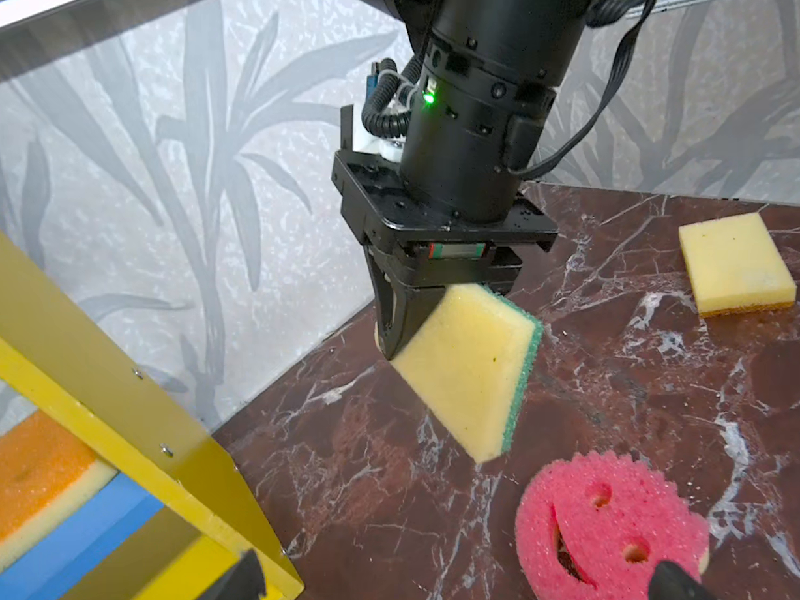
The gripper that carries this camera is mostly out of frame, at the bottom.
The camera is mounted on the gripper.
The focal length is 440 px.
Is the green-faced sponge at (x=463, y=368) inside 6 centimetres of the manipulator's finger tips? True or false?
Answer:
False
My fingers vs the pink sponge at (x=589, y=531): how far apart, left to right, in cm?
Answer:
right: 8.0
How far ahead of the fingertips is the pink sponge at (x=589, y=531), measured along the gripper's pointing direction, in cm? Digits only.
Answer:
11.8
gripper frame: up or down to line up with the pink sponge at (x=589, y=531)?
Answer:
down
